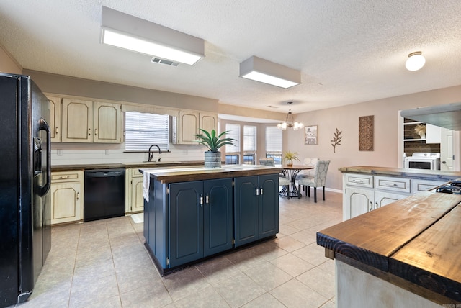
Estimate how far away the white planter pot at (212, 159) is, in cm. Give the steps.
Edges: (210, 150), (210, 168)
Physical size ≈ 22.4 cm
Apparent size = 168 − 150 = 18 px
Focal length ≈ 210 px
Distance = focal length × physical size / apparent size = 210 × 22.4 / 18 = 261.3 cm
